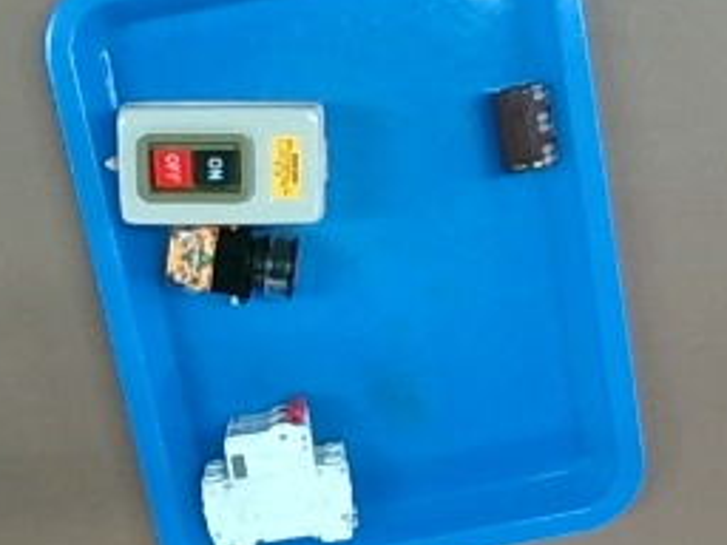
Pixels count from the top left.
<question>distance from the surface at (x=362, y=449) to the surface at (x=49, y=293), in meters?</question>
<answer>Looks like 0.193 meters.</answer>
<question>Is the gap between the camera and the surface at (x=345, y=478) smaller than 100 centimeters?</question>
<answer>yes</answer>
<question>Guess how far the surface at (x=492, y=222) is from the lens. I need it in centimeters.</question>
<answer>Roughly 59.7 centimeters from the viewpoint.</answer>
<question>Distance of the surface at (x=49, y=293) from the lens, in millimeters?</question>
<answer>Approximately 593 millimeters.</answer>
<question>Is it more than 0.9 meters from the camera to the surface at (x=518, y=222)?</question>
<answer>no</answer>
